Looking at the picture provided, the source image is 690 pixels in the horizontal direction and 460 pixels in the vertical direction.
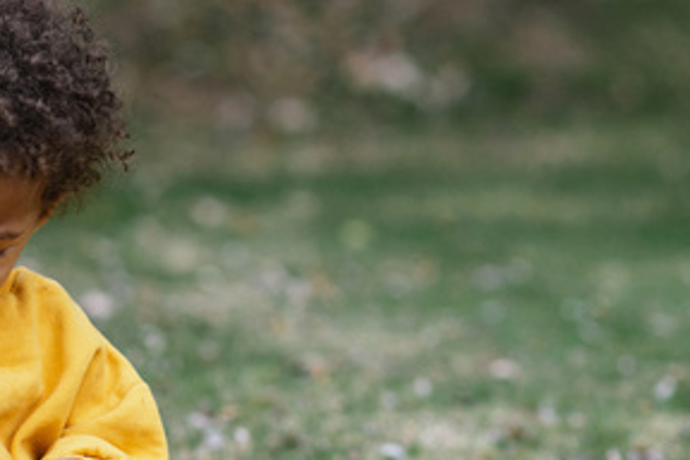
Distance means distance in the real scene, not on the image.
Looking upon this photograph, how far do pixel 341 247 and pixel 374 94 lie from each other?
9.72ft

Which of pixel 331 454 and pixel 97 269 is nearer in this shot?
pixel 331 454

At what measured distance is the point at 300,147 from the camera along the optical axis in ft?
34.9

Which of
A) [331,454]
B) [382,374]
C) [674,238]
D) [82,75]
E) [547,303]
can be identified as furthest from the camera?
[674,238]

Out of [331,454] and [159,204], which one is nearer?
[331,454]

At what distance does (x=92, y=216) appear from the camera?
355 inches

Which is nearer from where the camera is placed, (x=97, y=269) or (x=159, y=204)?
(x=97, y=269)

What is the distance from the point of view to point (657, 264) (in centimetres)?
830

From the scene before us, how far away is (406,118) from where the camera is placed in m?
11.1

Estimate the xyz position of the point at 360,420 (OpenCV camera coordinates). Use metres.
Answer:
(0.05, 0.59, 5.49)

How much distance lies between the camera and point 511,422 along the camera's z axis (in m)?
5.51

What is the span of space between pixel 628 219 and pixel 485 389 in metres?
3.51

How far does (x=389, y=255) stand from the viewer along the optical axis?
835cm

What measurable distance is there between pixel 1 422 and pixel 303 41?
328 inches

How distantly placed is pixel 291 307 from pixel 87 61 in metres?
4.06

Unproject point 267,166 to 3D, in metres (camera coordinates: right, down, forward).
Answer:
(-0.45, -0.37, 10.28)

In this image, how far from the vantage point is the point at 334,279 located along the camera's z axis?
25.6 feet

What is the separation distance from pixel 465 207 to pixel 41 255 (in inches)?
97.6

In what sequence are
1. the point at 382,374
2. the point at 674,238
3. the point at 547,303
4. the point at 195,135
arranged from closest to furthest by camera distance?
the point at 382,374 → the point at 547,303 → the point at 674,238 → the point at 195,135

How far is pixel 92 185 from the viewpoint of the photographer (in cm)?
334

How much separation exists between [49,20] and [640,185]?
281 inches

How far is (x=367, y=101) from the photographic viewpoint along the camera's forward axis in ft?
36.8

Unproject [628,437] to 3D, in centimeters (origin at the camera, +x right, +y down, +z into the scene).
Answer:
(86, 63, 534)
